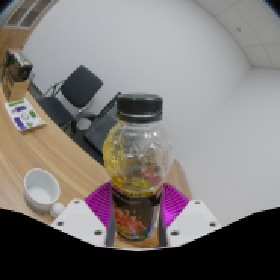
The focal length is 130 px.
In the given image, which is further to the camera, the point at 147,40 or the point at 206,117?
the point at 206,117

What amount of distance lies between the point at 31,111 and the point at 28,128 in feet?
0.361

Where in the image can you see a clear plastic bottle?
(135,159)

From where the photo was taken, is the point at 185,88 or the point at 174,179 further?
the point at 185,88

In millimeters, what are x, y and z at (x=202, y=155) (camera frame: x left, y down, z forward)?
(-682, 175, 1341)

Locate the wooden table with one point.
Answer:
(6, 151)

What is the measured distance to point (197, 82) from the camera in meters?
1.402

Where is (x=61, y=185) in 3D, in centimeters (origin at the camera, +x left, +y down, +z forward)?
(24.0, 14.4, 33.6)

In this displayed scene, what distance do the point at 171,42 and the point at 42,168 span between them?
5.509 feet

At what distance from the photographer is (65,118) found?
1.116m

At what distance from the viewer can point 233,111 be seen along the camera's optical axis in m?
1.259

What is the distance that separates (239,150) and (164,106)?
997mm

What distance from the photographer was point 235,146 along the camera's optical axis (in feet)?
3.263

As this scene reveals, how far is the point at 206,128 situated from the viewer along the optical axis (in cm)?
156.7

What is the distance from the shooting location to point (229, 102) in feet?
4.668

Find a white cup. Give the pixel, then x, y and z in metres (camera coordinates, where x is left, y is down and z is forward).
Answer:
[41,188], at (0.249, 0.130, 0.248)

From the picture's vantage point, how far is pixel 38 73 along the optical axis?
4.395 ft

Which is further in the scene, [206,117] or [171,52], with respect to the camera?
[206,117]

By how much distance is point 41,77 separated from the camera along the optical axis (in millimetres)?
1374

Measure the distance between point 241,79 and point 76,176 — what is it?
7.079ft
